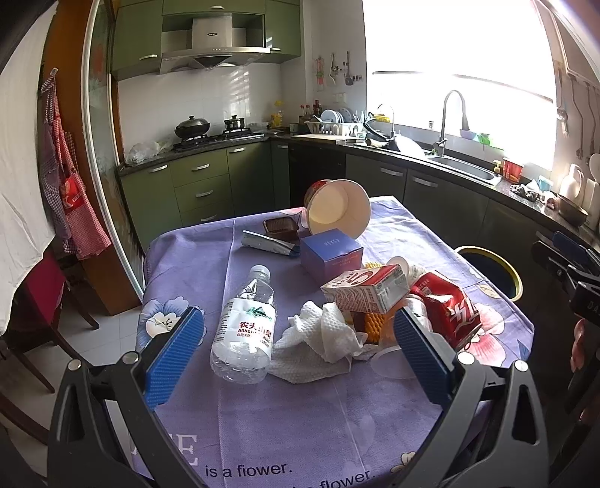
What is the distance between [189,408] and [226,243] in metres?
0.349

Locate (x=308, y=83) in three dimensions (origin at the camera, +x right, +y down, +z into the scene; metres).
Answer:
(0.101, -1.572, 1.829)

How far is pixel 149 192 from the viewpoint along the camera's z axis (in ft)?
4.755

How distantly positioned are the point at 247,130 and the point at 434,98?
158.7 cm

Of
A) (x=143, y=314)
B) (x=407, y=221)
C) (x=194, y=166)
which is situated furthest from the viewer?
(x=194, y=166)

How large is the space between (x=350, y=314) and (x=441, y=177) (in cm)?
83.1

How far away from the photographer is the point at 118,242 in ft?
3.199

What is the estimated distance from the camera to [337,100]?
1.717m

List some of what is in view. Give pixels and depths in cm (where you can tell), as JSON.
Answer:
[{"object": "brown tray", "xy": [279, 225], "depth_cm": 50.0}, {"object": "purple flowered cloth", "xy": [285, 420], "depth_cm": 19.0}, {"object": "blue box", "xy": [330, 255], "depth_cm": 34.9}, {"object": "milk carton", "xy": [368, 289], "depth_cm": 24.0}, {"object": "dented red cola can", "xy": [446, 308], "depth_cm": 23.0}, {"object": "plastic water bottle", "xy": [248, 323]}]

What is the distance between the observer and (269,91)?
6.824ft

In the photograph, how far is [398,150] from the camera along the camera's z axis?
1065 millimetres

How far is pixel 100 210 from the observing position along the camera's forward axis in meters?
0.839

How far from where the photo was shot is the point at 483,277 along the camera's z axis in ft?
1.133

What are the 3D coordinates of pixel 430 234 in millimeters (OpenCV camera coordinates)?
(318, -27, 489)

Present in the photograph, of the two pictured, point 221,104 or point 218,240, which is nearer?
point 218,240

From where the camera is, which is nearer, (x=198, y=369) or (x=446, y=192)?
(x=198, y=369)

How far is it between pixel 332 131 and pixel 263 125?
863 mm

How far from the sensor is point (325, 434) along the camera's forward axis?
0.176m
